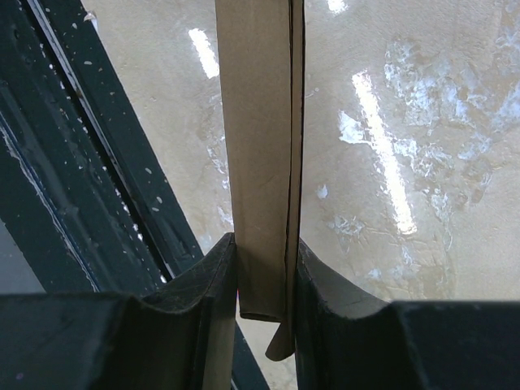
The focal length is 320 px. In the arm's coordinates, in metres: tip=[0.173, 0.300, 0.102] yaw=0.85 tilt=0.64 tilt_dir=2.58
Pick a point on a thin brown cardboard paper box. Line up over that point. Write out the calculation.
Thin brown cardboard paper box: pixel (258, 32)
Where the gripper would land: (263, 238)
Gap right in the picture ≈ 0.003 m
Gap up in the picture ≈ 0.080 m
Picture right, in the arm's axes = (cos(yaw), sin(yaw)) = (cos(0.85), sin(0.85)) = (0.660, 0.751)
Picture up, in the arm's axes = (-sin(yaw), cos(yaw)) = (-0.751, 0.660)
Move = gap right * picture right + gap up * picture up = 0.003 * (0.660, 0.751) + 0.080 * (-0.751, 0.660) = (-0.058, 0.055) m
New position = tip + move = (0.173, 0.300) + (-0.058, 0.055) = (0.115, 0.355) m
Length of the move = sqrt((-0.058)^2 + 0.055^2) = 0.080 m
Already lined up (within 0.02 m)? 0.080 >= 0.02, so no
